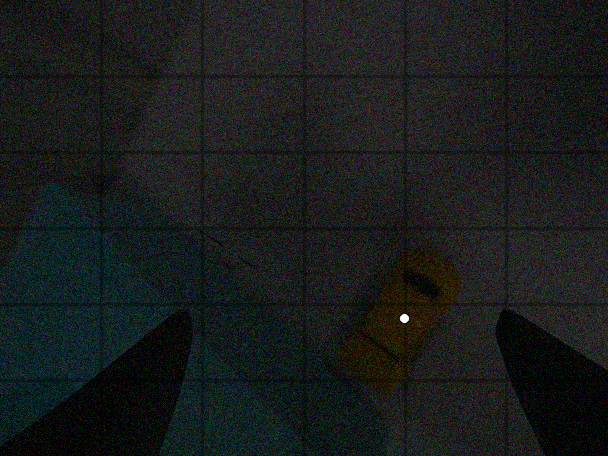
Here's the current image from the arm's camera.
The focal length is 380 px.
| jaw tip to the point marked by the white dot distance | 15.2 centimetres |
